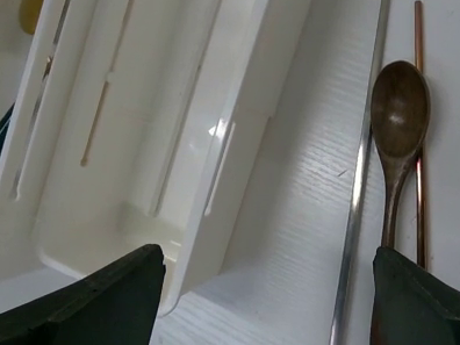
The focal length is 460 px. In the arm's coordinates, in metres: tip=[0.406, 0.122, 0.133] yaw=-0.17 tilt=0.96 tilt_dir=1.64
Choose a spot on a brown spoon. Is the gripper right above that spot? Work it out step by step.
Brown spoon: at (399, 110)
Going straight down, the gripper lands at: (340, 242)
Offset right in the image ≈ 0.034 m
Offset up in the image ≈ 0.068 m
Image right, in the arm's axes = (cos(yaw), sin(yaw)) = (cos(-0.17), sin(-0.17)) = (0.986, -0.169)
Image up, in the arm's axes = (-sin(yaw), cos(yaw)) = (0.169, 0.986)
Move = offset right · image right + offset up · image up = 0.034 · (0.986, -0.169) + 0.068 · (0.169, 0.986) = (0.045, 0.061) m
Target = tip + move = (0.406, 0.122) + (0.045, 0.061) = (0.451, 0.183) m
Distance to move = √(0.045² + 0.061²) = 0.076 m
Lined up (within 0.02 m)? 0.076 ≥ 0.02, so no
